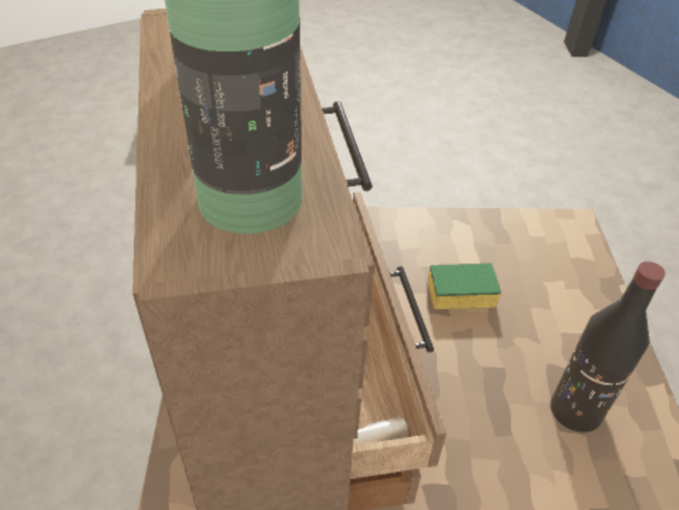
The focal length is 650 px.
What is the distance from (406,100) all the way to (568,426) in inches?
78.23

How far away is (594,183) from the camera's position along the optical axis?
2368 mm

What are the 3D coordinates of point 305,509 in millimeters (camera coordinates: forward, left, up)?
(753, 40, -299)

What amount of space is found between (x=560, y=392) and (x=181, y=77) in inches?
29.22

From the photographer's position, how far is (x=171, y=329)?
0.487 meters

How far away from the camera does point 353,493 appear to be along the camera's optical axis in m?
0.807

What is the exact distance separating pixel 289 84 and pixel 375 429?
19.19 inches

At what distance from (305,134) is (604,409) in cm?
60.5

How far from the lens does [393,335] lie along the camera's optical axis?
2.801 feet

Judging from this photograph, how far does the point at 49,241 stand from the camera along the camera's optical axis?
2.074 metres

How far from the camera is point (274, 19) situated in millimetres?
401

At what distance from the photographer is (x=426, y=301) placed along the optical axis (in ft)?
3.726

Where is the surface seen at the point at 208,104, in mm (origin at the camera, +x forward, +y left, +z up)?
(433, 88, 101)

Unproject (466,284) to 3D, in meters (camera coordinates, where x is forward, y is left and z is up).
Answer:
(1.113, -0.215, -0.050)

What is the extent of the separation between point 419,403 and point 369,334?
0.173 metres

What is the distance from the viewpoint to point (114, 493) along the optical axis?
147.9 centimetres

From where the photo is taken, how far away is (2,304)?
6.159 ft
